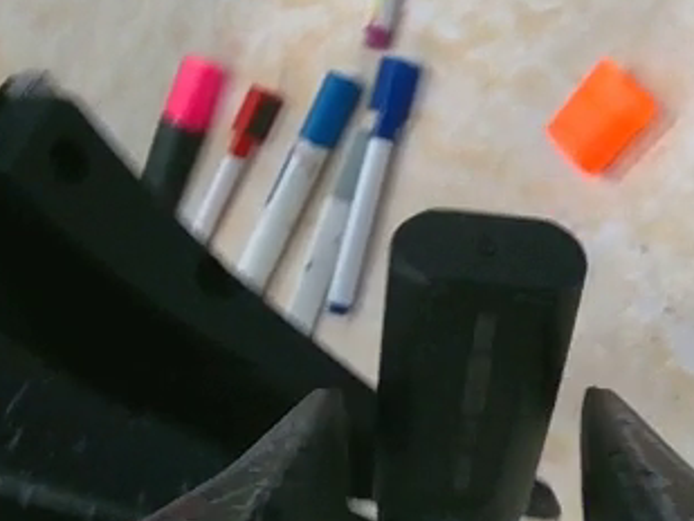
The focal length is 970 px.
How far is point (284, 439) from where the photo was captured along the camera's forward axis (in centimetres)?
12.0

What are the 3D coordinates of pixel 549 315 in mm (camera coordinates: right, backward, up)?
(27, -127, -7)

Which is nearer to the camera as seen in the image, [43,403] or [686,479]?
[686,479]

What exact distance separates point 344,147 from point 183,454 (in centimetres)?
26.2

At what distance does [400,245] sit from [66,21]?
1.857 ft

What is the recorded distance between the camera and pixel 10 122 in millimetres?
168

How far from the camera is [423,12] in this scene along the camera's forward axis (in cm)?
39.7

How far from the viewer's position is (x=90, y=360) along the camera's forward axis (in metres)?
0.19

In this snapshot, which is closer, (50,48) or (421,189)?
(421,189)

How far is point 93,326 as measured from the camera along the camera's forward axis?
185 millimetres

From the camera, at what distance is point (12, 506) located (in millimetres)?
156

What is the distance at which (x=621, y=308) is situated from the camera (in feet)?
0.98

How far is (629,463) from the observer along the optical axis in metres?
0.11

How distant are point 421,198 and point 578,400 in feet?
0.36

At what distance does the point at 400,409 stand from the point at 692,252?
17.4 cm

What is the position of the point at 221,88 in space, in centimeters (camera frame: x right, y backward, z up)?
(-6.0, -49.5, 8.4)

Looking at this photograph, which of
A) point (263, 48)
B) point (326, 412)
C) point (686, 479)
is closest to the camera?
point (686, 479)

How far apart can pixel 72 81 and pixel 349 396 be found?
0.48 m

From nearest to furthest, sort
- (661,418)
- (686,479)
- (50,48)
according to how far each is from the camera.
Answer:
(686,479) → (661,418) → (50,48)

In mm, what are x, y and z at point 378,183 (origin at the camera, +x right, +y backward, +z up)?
(14, -387, 30)

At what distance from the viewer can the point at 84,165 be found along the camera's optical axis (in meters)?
0.17

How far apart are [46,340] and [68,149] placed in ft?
0.11

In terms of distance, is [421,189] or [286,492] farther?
[421,189]
